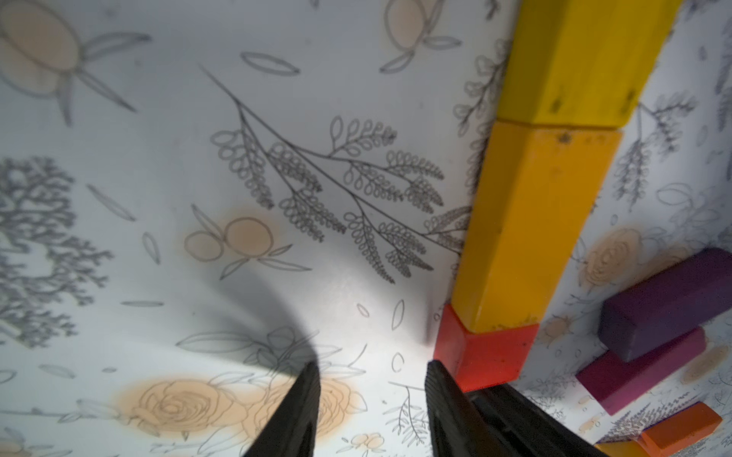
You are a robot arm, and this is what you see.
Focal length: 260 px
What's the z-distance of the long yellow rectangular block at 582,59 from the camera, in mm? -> Approximately 53 mm
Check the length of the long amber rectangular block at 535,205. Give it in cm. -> Approximately 5.9 cm
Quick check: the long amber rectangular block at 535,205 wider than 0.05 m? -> No
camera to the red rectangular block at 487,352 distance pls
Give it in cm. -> Approximately 9.0 cm
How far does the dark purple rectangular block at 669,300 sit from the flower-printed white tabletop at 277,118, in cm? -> Approximately 16.9 cm
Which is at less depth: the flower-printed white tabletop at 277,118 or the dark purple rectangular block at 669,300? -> The flower-printed white tabletop
